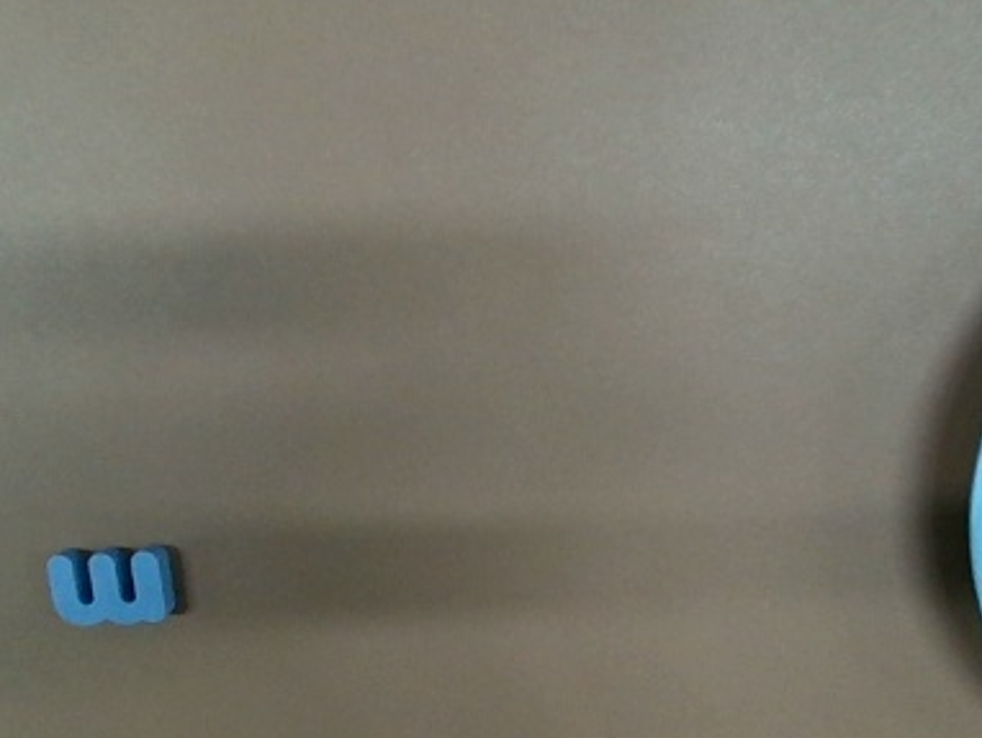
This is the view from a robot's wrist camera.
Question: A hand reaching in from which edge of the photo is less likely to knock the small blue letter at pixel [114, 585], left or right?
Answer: right

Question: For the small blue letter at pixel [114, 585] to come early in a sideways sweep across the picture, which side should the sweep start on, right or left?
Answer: left

